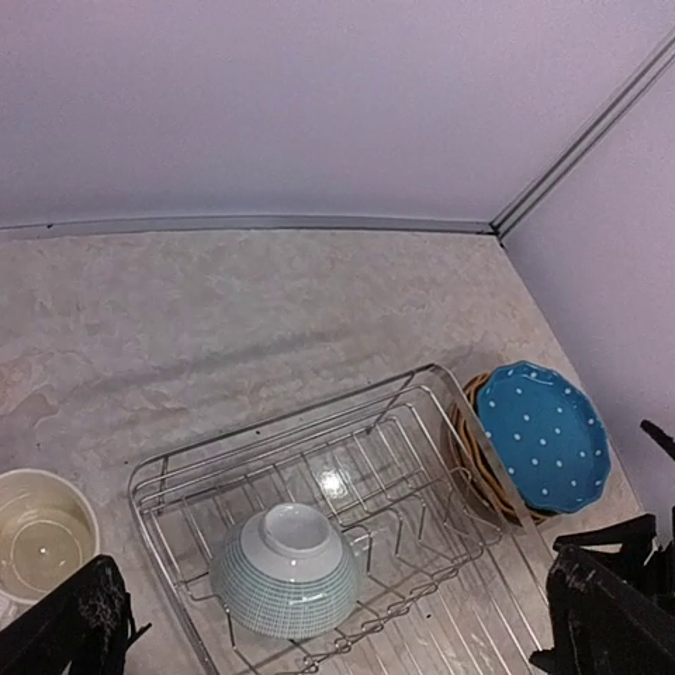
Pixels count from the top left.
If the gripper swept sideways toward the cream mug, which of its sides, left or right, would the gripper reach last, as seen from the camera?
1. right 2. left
2.

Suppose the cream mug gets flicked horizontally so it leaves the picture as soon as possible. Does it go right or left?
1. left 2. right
1.

